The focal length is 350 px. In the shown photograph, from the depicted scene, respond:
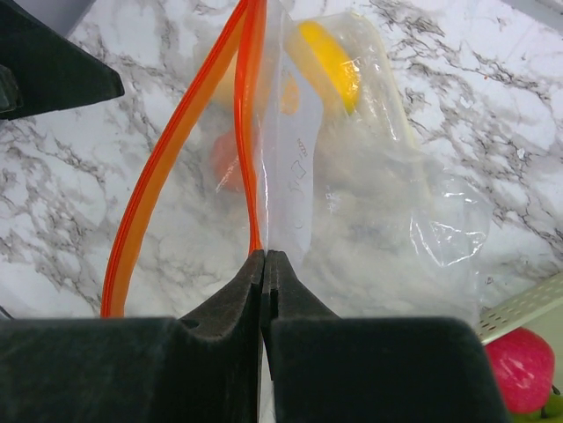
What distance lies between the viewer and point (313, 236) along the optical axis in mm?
421

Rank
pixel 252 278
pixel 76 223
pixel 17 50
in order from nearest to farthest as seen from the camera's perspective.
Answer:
pixel 252 278
pixel 17 50
pixel 76 223

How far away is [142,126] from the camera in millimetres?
467

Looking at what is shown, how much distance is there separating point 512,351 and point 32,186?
613 millimetres

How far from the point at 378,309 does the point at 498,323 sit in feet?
0.40

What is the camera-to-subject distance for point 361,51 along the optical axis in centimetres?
43.1

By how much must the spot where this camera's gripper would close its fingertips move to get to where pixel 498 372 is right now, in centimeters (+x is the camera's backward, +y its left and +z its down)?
(-16.4, -20.4, 12.7)

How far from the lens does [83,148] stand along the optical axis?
47.7 centimetres

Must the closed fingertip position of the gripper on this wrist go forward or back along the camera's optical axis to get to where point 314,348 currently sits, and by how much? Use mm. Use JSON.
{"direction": "back", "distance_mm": 116}

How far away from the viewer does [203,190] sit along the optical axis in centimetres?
44.7

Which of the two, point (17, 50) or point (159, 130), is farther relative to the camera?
point (159, 130)

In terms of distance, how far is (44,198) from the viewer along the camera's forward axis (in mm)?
479

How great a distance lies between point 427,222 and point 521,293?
0.412ft

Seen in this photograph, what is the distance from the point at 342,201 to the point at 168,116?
257 mm

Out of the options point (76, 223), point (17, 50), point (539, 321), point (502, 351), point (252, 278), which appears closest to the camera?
point (252, 278)

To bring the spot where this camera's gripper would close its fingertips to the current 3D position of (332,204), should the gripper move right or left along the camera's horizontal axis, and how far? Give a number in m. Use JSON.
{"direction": "right", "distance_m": 0.067}

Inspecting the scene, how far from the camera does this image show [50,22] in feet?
1.62

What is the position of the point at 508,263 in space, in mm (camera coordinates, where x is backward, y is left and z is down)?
(-389, -255, 57)

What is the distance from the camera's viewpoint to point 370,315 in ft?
1.33

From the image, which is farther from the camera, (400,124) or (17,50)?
(400,124)

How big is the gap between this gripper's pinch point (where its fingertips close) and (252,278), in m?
0.04

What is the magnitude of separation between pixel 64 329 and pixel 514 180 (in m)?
0.47

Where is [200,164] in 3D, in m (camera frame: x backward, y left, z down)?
(-0.451, 0.108, -0.063)

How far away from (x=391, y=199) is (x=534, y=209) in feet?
0.52

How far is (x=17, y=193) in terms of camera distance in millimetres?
486

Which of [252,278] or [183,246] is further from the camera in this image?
[183,246]

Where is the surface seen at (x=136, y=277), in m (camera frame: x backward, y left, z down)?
(-0.449, 0.191, 0.083)
